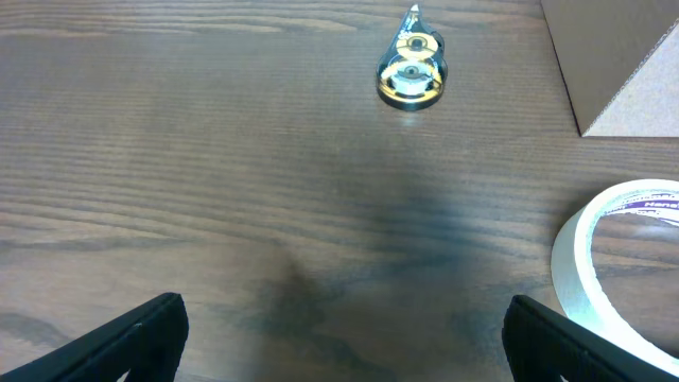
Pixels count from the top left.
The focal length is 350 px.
The box @ <613, 35> is the target; the vertical direction the white tape roll @ <647, 196> needs to travel in the image is up.
Answer: to be horizontally centred in the photo, the box @ <613, 35> moves left.
to line up with the gripper, the white tape roll @ <647, 196> should go in the frame to the left.
